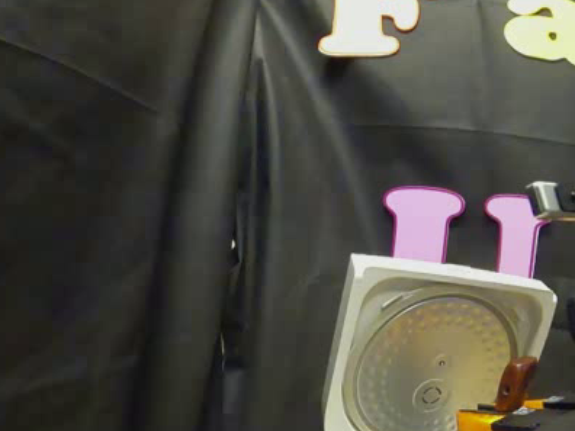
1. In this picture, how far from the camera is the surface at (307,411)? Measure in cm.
81.5 cm.
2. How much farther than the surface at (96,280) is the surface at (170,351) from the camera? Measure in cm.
18.8 cm.
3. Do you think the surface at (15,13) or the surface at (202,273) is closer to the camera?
The surface at (15,13).
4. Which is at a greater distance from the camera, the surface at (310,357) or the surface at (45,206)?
The surface at (310,357).
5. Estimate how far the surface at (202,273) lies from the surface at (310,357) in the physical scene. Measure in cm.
28.0 cm.
